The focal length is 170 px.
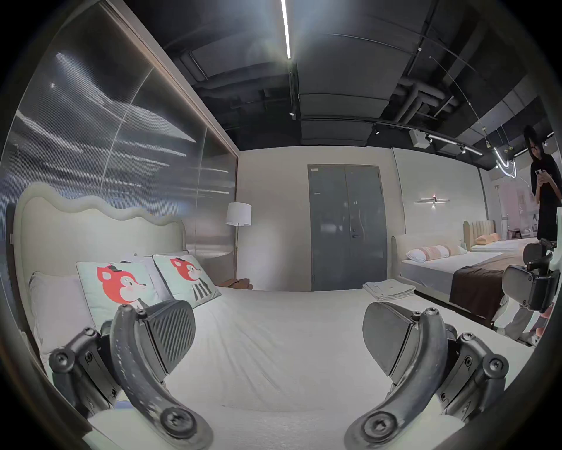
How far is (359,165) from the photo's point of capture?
2.890m

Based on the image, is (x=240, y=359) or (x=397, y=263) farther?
(x=397, y=263)

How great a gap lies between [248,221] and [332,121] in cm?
209.6

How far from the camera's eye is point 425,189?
2.632 meters

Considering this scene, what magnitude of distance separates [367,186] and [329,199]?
823 mm

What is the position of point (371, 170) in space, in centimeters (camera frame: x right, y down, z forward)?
(175.0, -106.0, 285.2)

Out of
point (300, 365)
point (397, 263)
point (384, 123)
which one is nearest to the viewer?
point (300, 365)

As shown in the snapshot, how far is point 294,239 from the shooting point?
2.887m

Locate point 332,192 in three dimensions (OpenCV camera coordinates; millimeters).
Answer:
(923, -596, 2902)

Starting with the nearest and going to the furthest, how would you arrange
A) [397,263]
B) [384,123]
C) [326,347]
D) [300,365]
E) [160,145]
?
[300,365]
[326,347]
[160,145]
[384,123]
[397,263]

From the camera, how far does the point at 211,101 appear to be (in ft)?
8.550

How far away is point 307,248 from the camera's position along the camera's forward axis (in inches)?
112.05

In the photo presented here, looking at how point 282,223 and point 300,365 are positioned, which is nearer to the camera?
point 300,365

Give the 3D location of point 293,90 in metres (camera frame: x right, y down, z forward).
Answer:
(0.144, -1.684, 1.641)

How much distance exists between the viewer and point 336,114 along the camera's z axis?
2.116m

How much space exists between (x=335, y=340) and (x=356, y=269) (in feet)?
8.031

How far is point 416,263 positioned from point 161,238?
3.242 metres

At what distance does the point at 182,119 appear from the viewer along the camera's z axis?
143.5 centimetres

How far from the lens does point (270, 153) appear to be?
312.6 centimetres

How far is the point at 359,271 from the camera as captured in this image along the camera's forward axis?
2.695 meters

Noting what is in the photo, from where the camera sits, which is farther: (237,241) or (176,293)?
(237,241)

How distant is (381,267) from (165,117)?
12.519 ft

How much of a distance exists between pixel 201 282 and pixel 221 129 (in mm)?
2357
